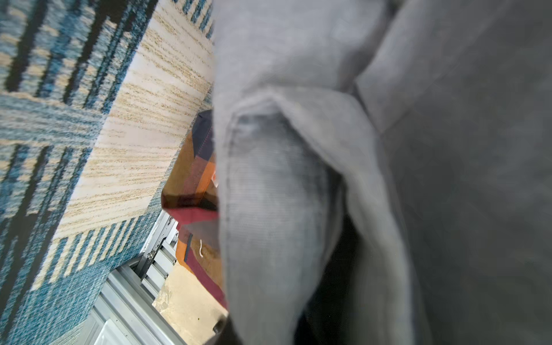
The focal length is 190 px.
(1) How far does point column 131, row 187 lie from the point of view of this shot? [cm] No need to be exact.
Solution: 25 centimetres
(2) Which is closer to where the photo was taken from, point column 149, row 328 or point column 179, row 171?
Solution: Point column 179, row 171
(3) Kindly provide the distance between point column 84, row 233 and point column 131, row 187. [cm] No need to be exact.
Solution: 7 centimetres
